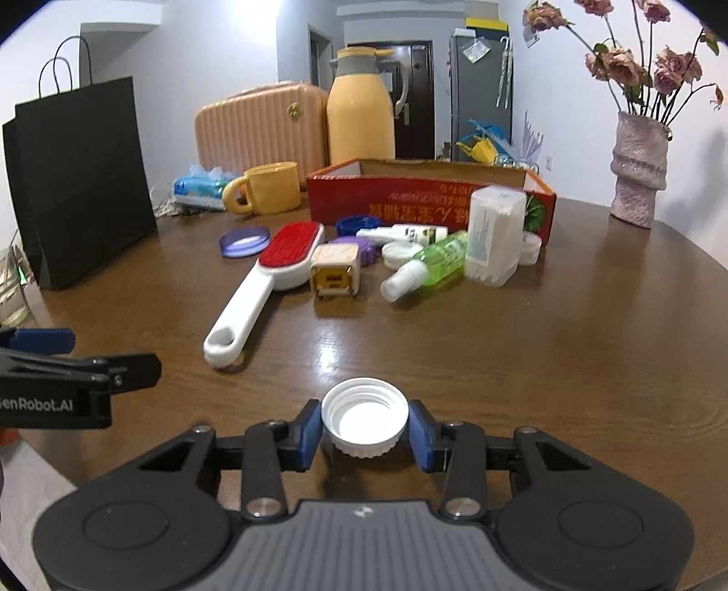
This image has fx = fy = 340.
Operator: whether the white container at (x=493, y=236) is farther from the viewer than the spot at pixel (x=150, y=183)
A: No
B: Yes
Robot: A
Operator: Length of the straight line joining the green spray bottle at (x=428, y=268) and the cream cube at (x=335, y=272)?
A: 5 centimeters
B: 8 centimeters
C: 3 centimeters
D: 14 centimeters
Robot: B
Operator: Can you tell if the red-and-white lint brush at (x=268, y=277) is more than 41 centimeters away from the camera?
A: No
B: Yes
Robot: A
Operator: Say how far the white container at (x=493, y=236) is from the red-and-white lint brush at (x=268, y=277).
A: 11 centimeters
B: 20 centimeters
C: 4 centimeters
D: 7 centimeters
Robot: B
Operator: I'm trying to tell which is farther from the camera, the wooden table at (x=546, y=363) or the cream cube at (x=335, y=272).
A: the cream cube
B: the wooden table
Robot: A
